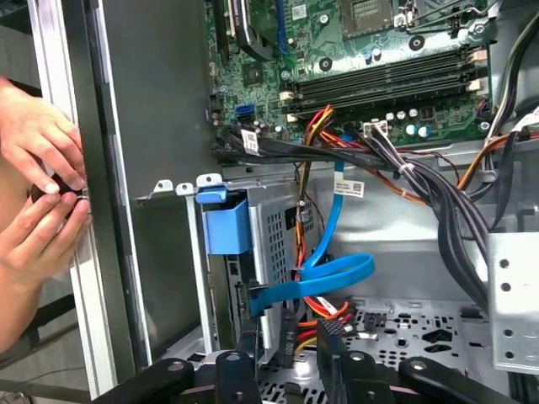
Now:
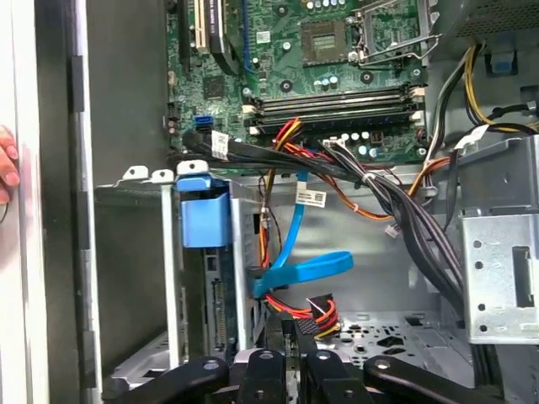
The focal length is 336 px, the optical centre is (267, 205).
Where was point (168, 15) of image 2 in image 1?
[205, 4]
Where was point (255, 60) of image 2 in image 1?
[290, 40]
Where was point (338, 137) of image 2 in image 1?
[381, 118]
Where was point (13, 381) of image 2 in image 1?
hidden
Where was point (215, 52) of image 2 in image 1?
[241, 45]
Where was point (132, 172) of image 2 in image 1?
[160, 185]
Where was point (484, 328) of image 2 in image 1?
[510, 355]
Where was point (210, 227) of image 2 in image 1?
[228, 236]
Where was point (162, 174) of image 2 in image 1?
[184, 187]
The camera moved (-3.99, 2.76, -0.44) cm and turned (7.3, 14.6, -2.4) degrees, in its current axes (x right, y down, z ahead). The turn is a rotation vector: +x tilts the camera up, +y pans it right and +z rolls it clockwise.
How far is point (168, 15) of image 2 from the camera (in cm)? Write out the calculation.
In image 1: (205, 4)
Lens distortion: small
With the camera's turn undone = (205, 4) rotated by (-7.3, -14.6, 2.4) degrees = (126, 41)
Disparity in x = 126 - 168 = -42 px
Pixels from centre = 126 - 267 = -141 px
Depth = (focal length * move right - pixels from centre * move ahead) / disparity = (336 * (-3.99) - (-141) * (-0.44)) / (-42) = (-1340.64 - 62.04) / (-42) = -1402.68 / (-42) = 33.4 cm
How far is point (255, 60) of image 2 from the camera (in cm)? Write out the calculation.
In image 1: (290, 40)
Lens distortion: small
With the camera's turn undone = (290, 40) rotated by (-7.3, -14.6, 2.4) degrees = (210, 88)
Disparity in x = 210 - 255 = -45 px
Pixels from centre = 210 - 267 = -57 px
Depth = (focal length * move right - pixels from centre * move ahead) / disparity = (336 * (-3.99) - (-57) * (-0.44)) / (-45) = (-1340.64 - 25.08) / (-45) = -1365.72 / (-45) = 30.3 cm
